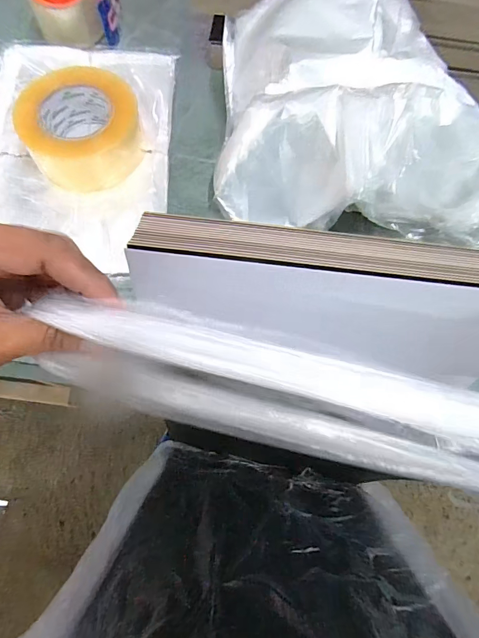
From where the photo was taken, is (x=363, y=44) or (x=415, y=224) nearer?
(x=363, y=44)

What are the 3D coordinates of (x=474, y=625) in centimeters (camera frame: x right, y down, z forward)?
(15.7, 20.6, 23.2)

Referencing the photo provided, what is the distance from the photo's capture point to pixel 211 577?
26.4cm

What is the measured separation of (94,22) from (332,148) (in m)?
0.42

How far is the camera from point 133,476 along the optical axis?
1.318ft

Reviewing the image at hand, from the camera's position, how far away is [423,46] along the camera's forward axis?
391 millimetres

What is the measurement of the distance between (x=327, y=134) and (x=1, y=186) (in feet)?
1.21

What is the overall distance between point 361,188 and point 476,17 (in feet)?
1.05

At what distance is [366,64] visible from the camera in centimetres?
37.9

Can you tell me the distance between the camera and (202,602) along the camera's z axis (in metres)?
0.24

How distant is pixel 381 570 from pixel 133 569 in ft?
0.64

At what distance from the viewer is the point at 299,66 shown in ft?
1.27

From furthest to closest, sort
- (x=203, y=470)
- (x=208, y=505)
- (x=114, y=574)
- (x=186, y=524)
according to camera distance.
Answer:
1. (x=203, y=470)
2. (x=208, y=505)
3. (x=186, y=524)
4. (x=114, y=574)

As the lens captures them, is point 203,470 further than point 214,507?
Yes

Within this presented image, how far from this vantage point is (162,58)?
527 millimetres

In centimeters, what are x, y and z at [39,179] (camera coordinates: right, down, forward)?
(-24.4, -16.8, 46.4)

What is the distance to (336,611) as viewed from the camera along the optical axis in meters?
0.24

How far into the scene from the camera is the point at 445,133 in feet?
1.19

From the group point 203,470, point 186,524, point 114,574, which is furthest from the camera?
point 203,470

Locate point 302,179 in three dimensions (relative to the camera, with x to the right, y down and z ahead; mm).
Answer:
(65, -143, 394)

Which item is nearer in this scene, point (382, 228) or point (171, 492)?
point (171, 492)

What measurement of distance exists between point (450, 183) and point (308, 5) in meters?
0.23

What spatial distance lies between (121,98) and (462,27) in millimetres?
416
